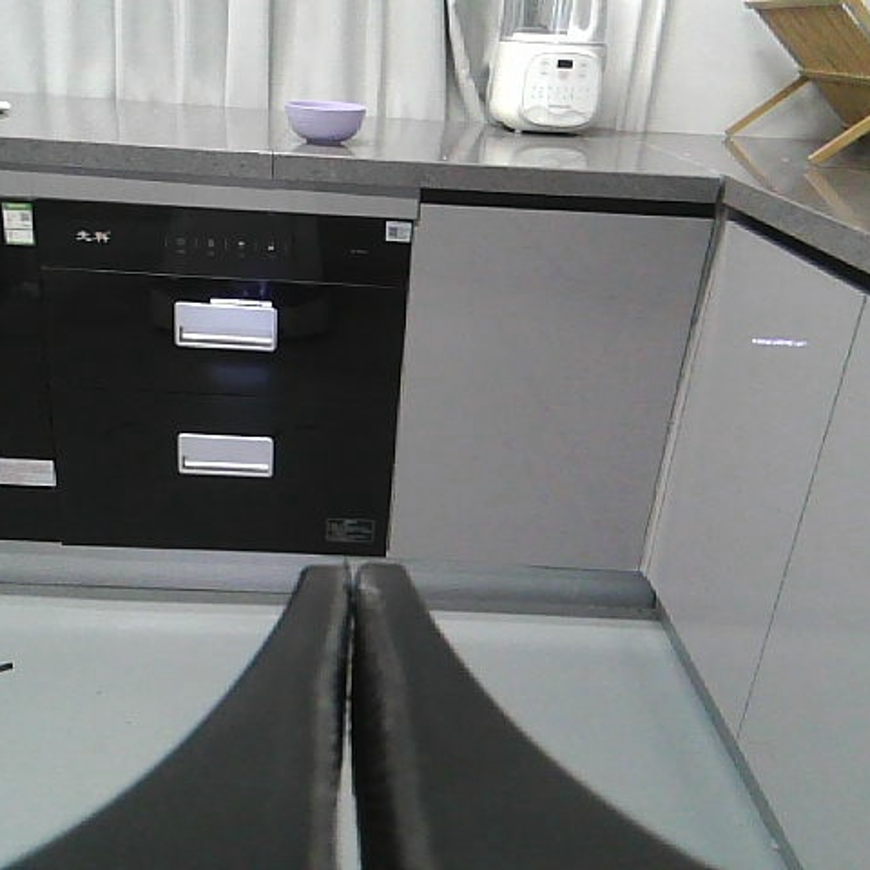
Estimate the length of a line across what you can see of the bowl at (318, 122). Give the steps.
Real size ≈ 11.7 cm
Endpoints: (288, 121), (362, 125)
Size in pixels = sqrt((362 - 288)^2 + (125 - 121)^2) = 74 px
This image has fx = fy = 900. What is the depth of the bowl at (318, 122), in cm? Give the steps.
Distance from the camera = focal length * real size / size in pixels = 900 * 11.7 / 74 = 142.3 cm
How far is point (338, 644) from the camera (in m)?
0.094
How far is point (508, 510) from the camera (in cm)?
160.4
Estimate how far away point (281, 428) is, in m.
1.535
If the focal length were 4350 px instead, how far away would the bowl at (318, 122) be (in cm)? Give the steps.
Distance from the camera = focal length * real size / size in pixels = 4350 * 11.7 / 74 = 687.8 cm
